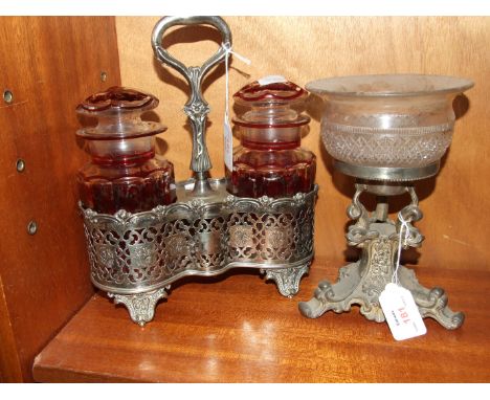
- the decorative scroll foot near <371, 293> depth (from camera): 648 mm
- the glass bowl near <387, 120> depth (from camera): 579 mm
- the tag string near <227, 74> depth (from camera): 679 mm
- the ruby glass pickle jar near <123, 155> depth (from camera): 628 mm
